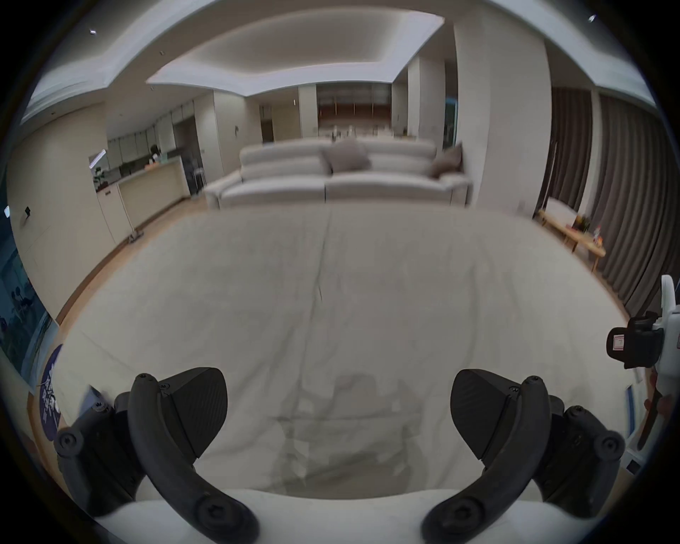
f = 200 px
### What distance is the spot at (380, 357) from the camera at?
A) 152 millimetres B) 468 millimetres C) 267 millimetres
C

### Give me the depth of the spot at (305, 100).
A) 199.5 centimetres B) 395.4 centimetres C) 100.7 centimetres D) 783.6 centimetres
B

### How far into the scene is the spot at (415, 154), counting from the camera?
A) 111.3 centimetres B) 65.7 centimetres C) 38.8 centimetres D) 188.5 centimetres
D

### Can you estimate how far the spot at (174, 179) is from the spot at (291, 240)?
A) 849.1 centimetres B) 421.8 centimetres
B

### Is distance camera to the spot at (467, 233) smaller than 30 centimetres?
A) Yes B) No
B

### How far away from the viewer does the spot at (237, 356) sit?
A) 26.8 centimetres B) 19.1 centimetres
A

